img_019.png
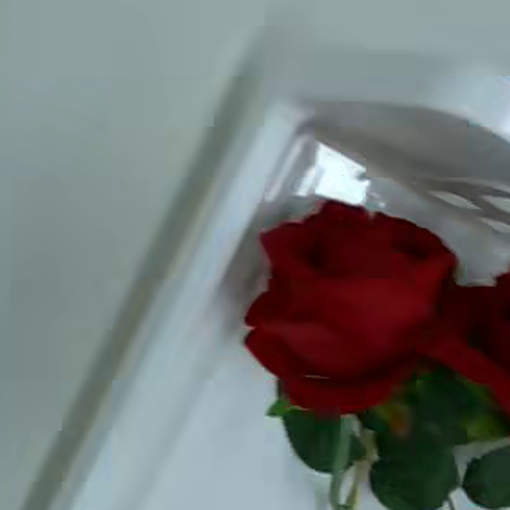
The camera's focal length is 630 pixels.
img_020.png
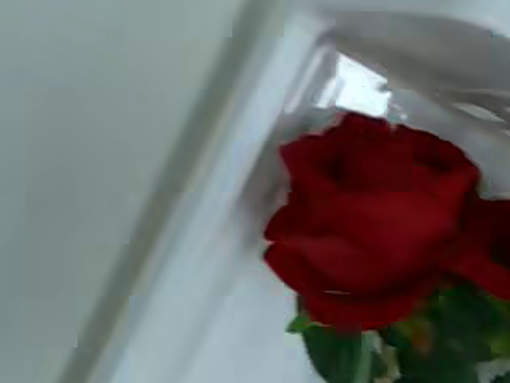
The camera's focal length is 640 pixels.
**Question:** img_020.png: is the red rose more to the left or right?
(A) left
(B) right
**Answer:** B

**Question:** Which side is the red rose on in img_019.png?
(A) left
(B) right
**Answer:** B

